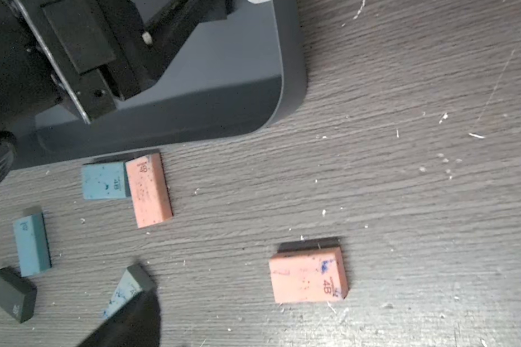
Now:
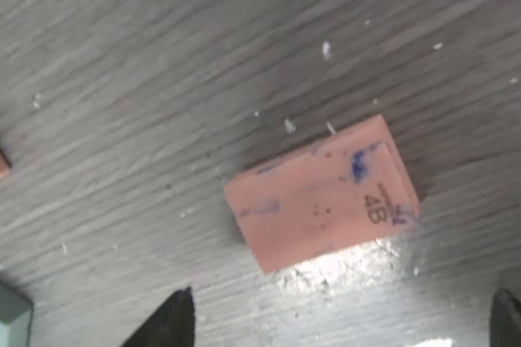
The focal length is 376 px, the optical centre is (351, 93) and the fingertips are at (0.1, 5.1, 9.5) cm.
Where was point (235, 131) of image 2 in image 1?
[279, 233]
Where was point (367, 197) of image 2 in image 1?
[325, 281]
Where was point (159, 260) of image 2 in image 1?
[228, 282]
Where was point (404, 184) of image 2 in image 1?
[341, 280]
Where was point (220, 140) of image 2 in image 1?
[271, 235]
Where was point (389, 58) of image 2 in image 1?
[347, 224]
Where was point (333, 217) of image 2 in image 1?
[310, 285]
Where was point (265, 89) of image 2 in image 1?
[295, 220]
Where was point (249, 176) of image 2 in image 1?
[280, 256]
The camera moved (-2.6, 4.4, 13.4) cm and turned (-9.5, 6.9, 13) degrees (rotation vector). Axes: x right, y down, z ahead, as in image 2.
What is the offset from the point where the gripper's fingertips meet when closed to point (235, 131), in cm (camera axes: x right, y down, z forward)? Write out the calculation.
Match in image 1: (279, 233)
Lens distortion: small, but non-square pixels can throw off triangulation
Estimated depth: about 10.3 cm
Right of the camera = (x - centre x) * depth / focal length = (235 - 351) * 10.3 / 376 = -3.2 cm
Down from the camera = (y - centre y) * depth / focal length = (131 - 93) * 10.3 / 376 = 1.0 cm
From the fingertips = (right, down, depth) - fingertips = (-3.2, 1.0, 10.3) - (0.1, 5.1, 9.5) = (-3.3, -4.1, 0.8) cm
Would the fingertips close on that exact spot? no
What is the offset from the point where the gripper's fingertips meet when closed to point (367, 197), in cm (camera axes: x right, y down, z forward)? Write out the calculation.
Match in image 1: (325, 281)
Lens distortion: small, but non-square pixels can throw off triangulation
Estimated depth: about 8.8 cm
Right of the camera = (x - centre x) * depth / focal length = (367 - 351) * 8.8 / 376 = 0.4 cm
Down from the camera = (y - centre y) * depth / focal length = (197 - 93) * 8.8 / 376 = 2.4 cm
From the fingertips = (right, down, depth) - fingertips = (0.4, 2.4, 8.8) - (0.1, 5.1, 9.5) = (0.3, -2.7, -0.7) cm
Would the fingertips close on that exact spot? no
